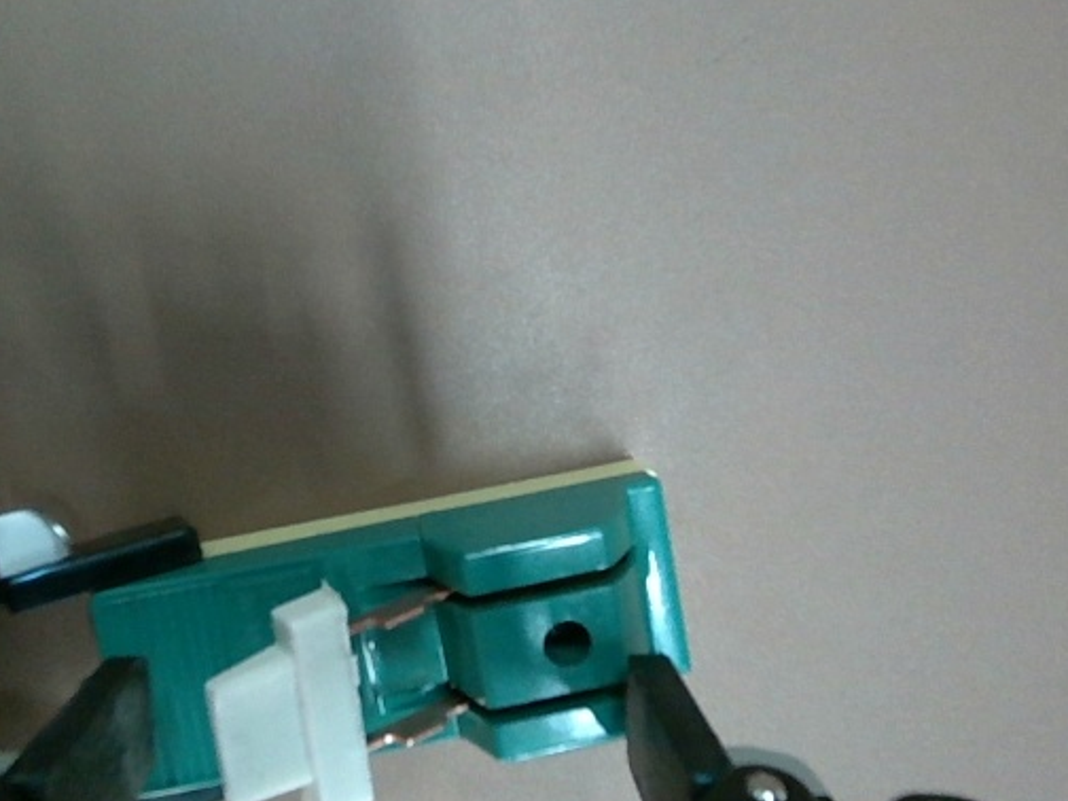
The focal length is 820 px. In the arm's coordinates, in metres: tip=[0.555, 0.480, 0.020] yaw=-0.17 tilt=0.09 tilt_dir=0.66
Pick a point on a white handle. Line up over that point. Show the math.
White handle: pixel (287, 704)
Spot straight below the gripper: (385, 685)
Gap right in the image ≈ -0.017 m
Gap up in the image ≈ 0.007 m (measured parallel to the ground, though from here the point appears below the landing spot)
Image right, in the arm's axes = (cos(yaw), sin(yaw)) = (cos(-0.17), sin(-0.17)) = (0.986, -0.169)
Image up, in the arm's axes = (-sin(yaw), cos(yaw)) = (0.169, 0.986)
Move = gap right · image right + gap up · image up = -0.017 · (0.986, -0.169) + 0.007 · (0.169, 0.986) = (-0.016, 0.010) m
Goal = tip + move = (0.555, 0.480) + (-0.016, 0.010) = (0.539, 0.490) m
Distance to move = √((-0.016)² + 0.010²) = 0.019 m
Already lined up (within 0.02 m)? 0.019 < 0.02, so yes
